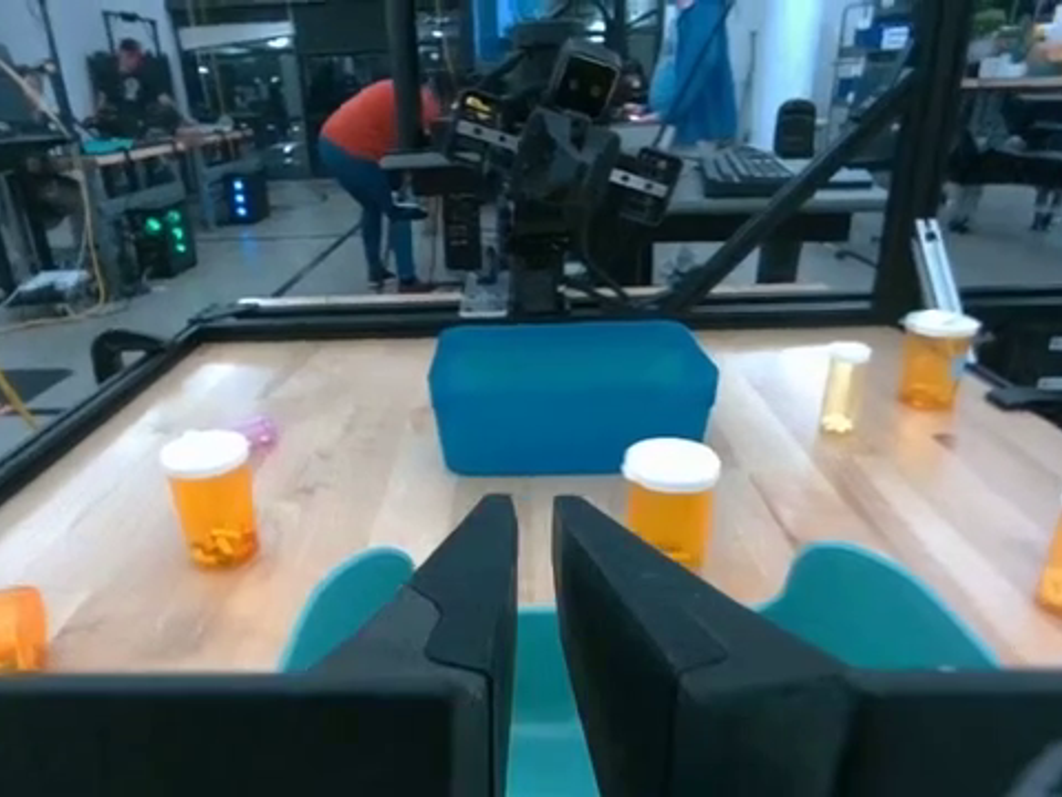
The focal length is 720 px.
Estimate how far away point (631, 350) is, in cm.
52.9
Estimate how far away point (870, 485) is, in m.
0.44
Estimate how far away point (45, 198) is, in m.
4.09
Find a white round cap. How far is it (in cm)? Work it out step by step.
Position in the image: (669, 463)
Endpoints: (622, 466), (720, 466)
Apparent size = 720 - 622 = 98 px
Real size ~ 4.6 cm
Depth = focal length * real size / apparent size = 720 * 4.6 / 98 = 33.8 cm
